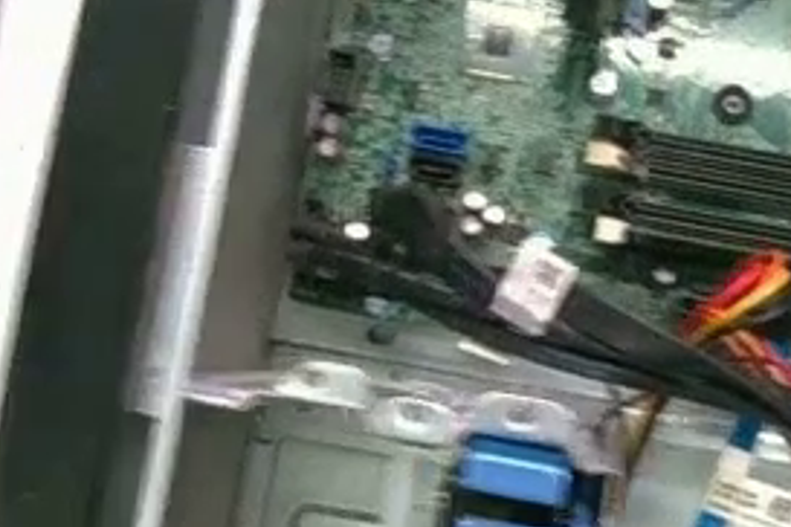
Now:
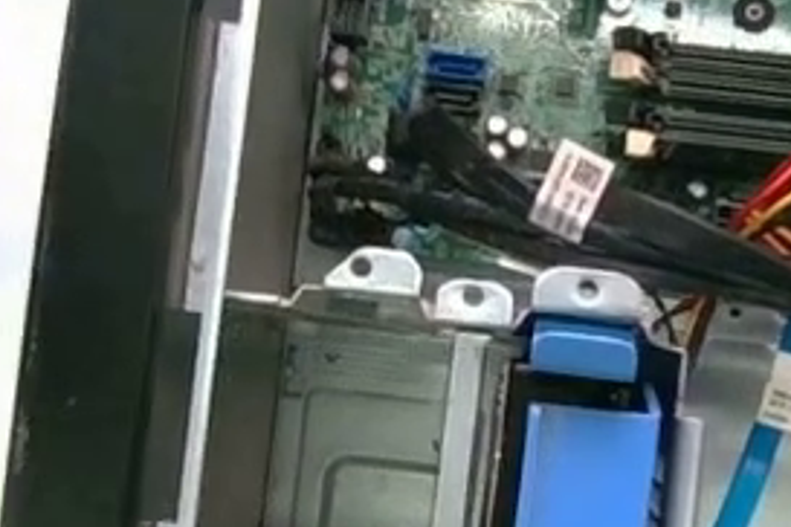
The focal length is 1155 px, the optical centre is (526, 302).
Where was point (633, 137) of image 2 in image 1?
[604, 224]
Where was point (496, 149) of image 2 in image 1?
[472, 225]
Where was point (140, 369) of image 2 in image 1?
[96, 470]
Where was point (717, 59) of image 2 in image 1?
[693, 150]
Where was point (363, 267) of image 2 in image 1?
[316, 379]
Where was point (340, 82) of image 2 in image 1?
[328, 148]
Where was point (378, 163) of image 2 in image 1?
[358, 229]
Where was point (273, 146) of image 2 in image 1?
[254, 218]
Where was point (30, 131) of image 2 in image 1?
[28, 168]
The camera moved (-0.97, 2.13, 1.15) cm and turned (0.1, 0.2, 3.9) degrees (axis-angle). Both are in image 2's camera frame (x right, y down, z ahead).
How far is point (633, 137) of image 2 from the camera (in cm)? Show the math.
Match in image 1: (604, 224)
Lens distortion: small
Without the rotation = (604, 224) rotated by (-0.1, -0.2, -3.9) degrees = (595, 221)
Parallax in y = 221 - 137 = 84 px
Pixels from centre = 221 - 302 = -81 px
Depth = (focal length * move down - pixels from centre * move ahead) / parallax = (1155 * 2.13 - (-81) * 1.15) / 84 = (2460.15 - (-93.15)) / 84 = 2553.3 / 84 = 30.4 cm
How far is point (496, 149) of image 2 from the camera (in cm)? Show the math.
Match in image 1: (472, 225)
Lens distortion: small
Without the rotation = (472, 225) rotated by (-0.1, -0.2, -3.9) degrees = (463, 231)
Parallax in y = 231 - 149 = 82 px
Pixels from centre = 231 - 302 = -71 px
Depth = (focal length * move down - pixels from centre * move ahead) / parallax = (1155 * 2.13 - (-71) * 1.15) / 82 = (2460.15 - (-81.65)) / 82 = 2541.8 / 82 = 31.0 cm
